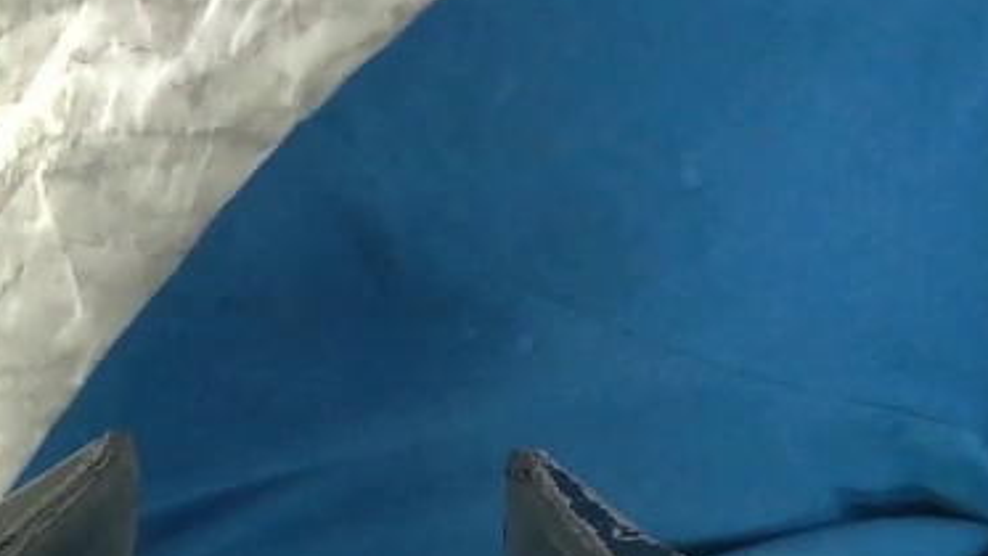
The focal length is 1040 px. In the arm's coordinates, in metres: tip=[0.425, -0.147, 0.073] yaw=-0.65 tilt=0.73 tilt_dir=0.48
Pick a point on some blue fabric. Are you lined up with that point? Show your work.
Blue fabric: pixel (729, 205)
Spot straight below the gripper: (230, 375)
Gap right in the image ≈ 0.110 m
Gap up in the image ≈ 0.030 m
Image right, in the arm's axes = (cos(yaw), sin(yaw)) = (cos(-0.65), sin(-0.65)) = (0.796, -0.605)
Image up, in the arm's axes = (-sin(yaw), cos(yaw)) = (0.605, 0.796)
Move = gap right × image right + gap up × image up = 0.110 × (0.796, -0.605) + 0.030 × (0.605, 0.796) = (0.106, -0.043) m
New position = tip + move = (0.425, -0.147) + (0.106, -0.043) = (0.531, -0.190) m
Distance to move = √(0.106² + (-0.043)²) = 0.114 m
Lined up (within 0.02 m)? 0.114 ≥ 0.02, so no
